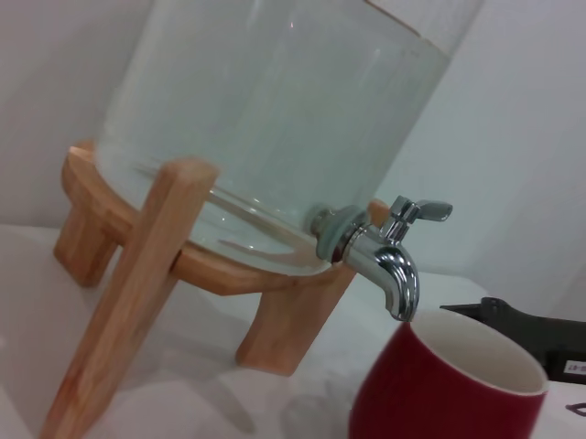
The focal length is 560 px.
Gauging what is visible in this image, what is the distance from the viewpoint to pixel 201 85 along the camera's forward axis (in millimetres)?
253

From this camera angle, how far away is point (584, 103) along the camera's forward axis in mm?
820

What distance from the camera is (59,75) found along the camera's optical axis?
360 mm

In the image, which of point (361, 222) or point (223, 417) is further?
point (223, 417)

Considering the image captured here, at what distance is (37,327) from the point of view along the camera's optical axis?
0.305 meters

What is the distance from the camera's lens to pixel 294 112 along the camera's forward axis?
0.250 m

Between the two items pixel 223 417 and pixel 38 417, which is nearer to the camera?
pixel 38 417

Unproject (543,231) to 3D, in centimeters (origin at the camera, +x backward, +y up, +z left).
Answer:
(-98.5, -1.7, -44.8)

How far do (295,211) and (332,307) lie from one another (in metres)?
0.117

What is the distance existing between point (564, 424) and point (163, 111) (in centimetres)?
50.2

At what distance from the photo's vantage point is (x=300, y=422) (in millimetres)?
346

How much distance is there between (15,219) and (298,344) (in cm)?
21.4

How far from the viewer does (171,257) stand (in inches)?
9.07

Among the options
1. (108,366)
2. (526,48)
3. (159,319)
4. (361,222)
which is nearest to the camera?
(108,366)

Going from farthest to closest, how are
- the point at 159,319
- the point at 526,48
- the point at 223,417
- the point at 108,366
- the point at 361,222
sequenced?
the point at 526,48, the point at 159,319, the point at 223,417, the point at 361,222, the point at 108,366

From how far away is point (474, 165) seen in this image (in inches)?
29.22

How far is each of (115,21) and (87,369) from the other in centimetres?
23.6

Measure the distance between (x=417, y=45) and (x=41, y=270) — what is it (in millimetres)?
262

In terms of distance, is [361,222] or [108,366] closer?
[108,366]

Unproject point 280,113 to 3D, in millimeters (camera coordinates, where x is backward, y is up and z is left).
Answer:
(-251, 49, 3)

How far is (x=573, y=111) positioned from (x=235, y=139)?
71.7 cm

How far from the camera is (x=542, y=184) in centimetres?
88.4

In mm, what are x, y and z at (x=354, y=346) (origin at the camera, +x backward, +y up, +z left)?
(-478, -106, -58)
